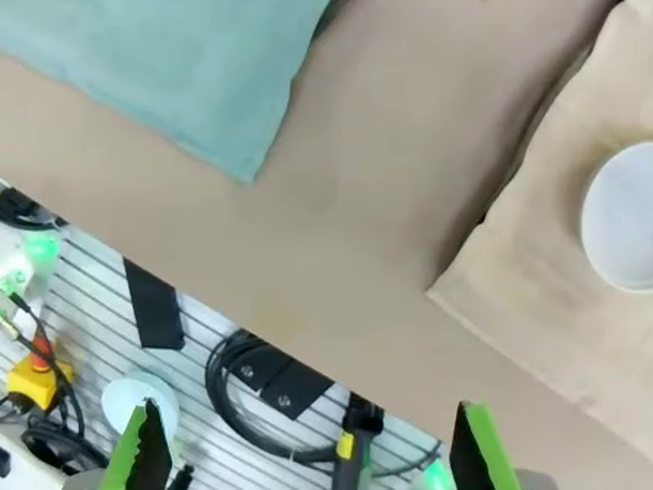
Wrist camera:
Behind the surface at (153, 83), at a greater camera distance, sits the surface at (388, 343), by 7.3cm.
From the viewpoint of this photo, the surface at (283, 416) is 68.6cm away.
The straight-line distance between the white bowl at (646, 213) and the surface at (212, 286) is 38.0cm.
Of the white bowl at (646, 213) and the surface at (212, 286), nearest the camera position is the white bowl at (646, 213).
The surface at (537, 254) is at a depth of 40.2cm.
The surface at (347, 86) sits 39.6cm from the camera.
